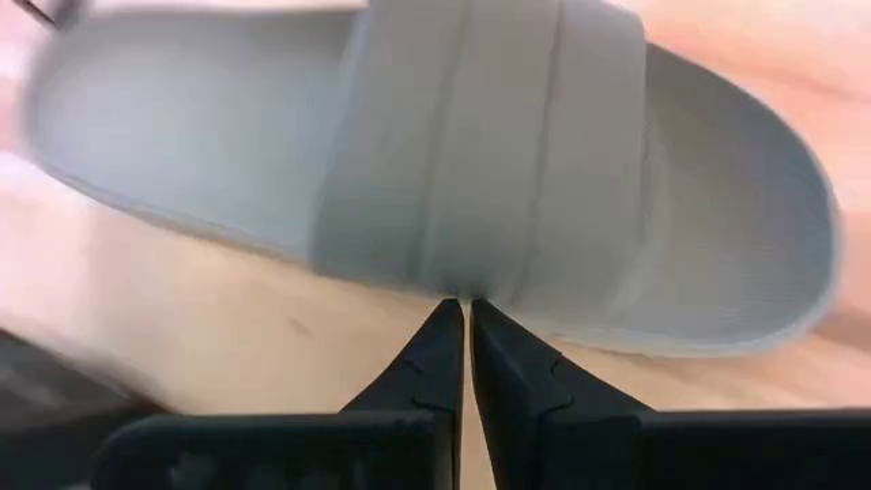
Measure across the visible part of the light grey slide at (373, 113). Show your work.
Physical span ≈ 30.6 cm
Edge pixels: (66, 31), (839, 238)
Span in the image = sqrt((839 - 66)^2 + (238 - 31)^2) = 800 px
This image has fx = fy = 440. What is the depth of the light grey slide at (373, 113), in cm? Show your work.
Depth = focal length * physical span / span in the image = 440 * 30.6 / 800 = 16.8 cm
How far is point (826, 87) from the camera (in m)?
0.150
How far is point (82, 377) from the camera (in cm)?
14.3
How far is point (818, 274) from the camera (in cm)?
13.3
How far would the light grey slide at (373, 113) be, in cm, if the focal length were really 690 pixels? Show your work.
Depth = focal length * physical span / span in the image = 690 * 30.6 / 800 = 26.4 cm
